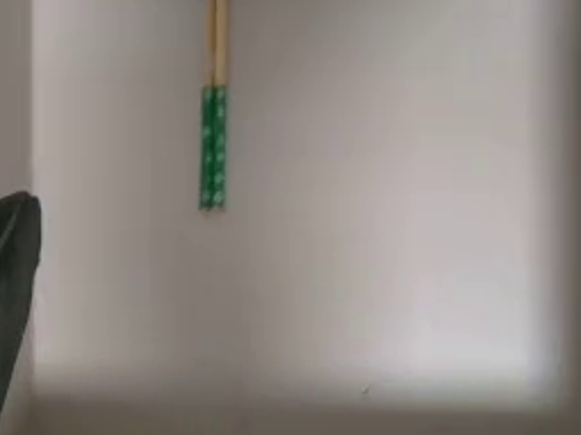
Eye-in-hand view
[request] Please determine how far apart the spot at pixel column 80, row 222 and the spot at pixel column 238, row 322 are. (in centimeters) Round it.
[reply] 11 centimeters
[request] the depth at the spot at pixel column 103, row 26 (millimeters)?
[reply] 435 millimeters
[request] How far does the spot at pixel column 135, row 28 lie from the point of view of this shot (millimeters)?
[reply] 434 millimeters
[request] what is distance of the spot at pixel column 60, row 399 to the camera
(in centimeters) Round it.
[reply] 45 centimeters
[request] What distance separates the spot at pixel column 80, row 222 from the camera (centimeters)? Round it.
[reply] 45 centimeters
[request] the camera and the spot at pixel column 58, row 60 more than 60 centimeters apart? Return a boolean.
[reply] False
